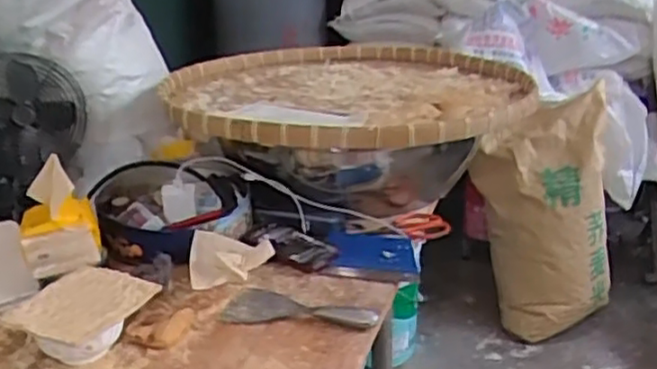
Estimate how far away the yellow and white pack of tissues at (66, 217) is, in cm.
103.7
